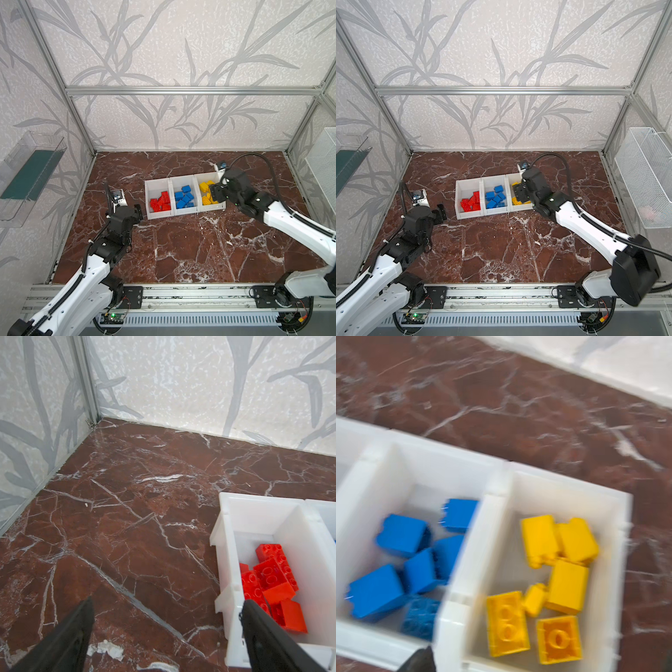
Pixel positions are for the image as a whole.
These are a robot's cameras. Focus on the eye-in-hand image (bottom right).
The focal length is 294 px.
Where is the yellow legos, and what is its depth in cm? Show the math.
Location: (559, 584)
Edge pixels: (548, 582), (586, 590)
Apparent size = √((586 - 548)² + (590 - 582)²) = 39 px
Real size ≈ 3.6 cm
Depth = focal length × real size / apparent size = 294 × 3.6 / 39 = 27.1 cm
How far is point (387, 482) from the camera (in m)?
0.287
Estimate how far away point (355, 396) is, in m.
0.408
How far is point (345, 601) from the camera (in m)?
0.262
